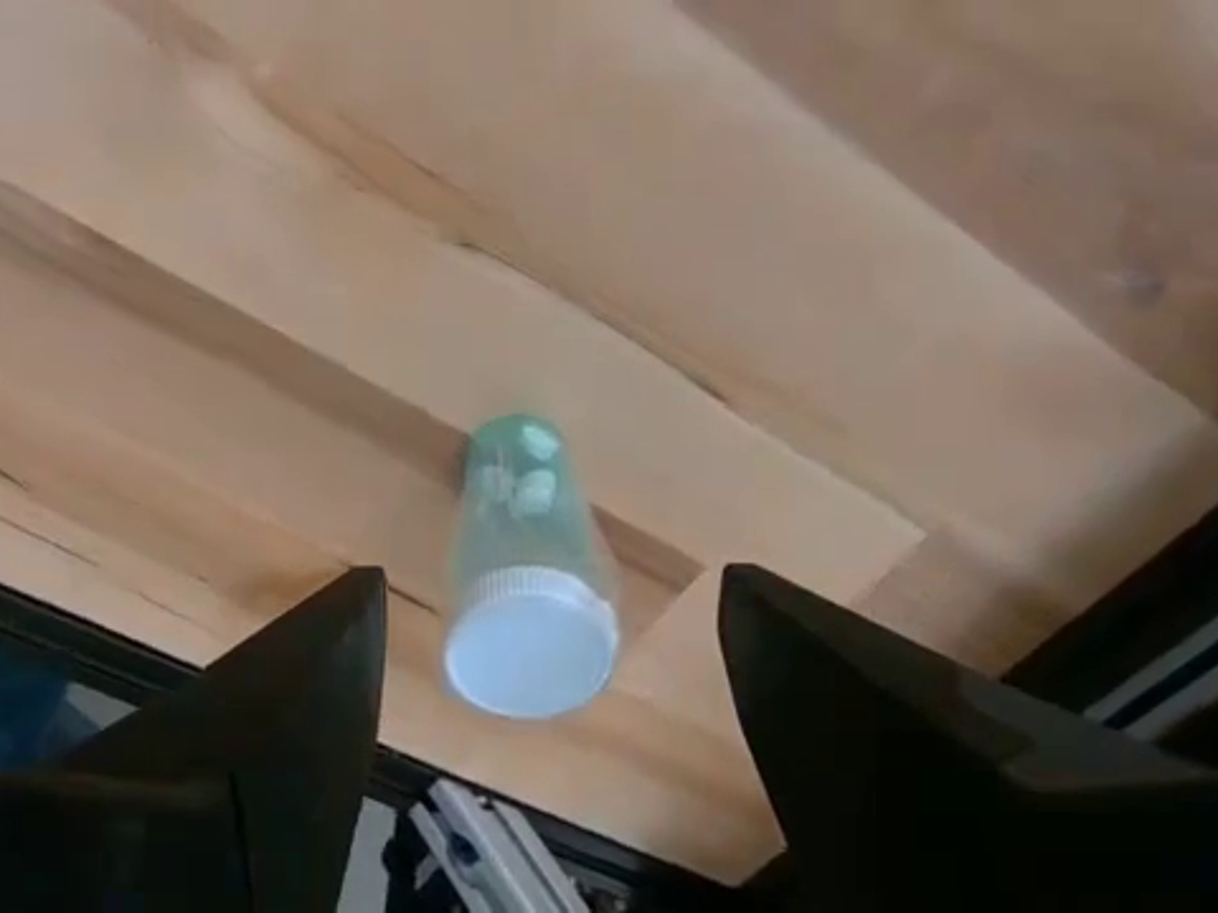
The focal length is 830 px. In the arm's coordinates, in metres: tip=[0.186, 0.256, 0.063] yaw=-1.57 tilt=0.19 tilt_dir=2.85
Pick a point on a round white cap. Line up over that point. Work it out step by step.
Round white cap: pixel (534, 630)
Going straight down, the gripper lands at: (567, 558)
Gap right in the picture ≈ -0.004 m
Gap up in the picture ≈ -0.009 m
Picture right, in the arm's axes = (cos(yaw), sin(yaw)) = (cos(-1.57), sin(-1.57)) = (0.001, -1.000)
Picture up, in the arm's axes = (-sin(yaw), cos(yaw)) = (1.000, 0.001)
Move = gap right * picture right + gap up * picture up = -0.004 * (0.001, -1.000) + (-0.009) * (1.000, 0.001) = (-0.009, 0.004) m
Goal = tip + move = (0.186, 0.256) + (-0.009, 0.004) = (0.177, 0.260) m
Distance to move = sqrt((-0.009)^2 + 0.004^2) = 0.010 m
Lined up to begin with (within 0.02 m)? 0.010 < 0.02, so yes
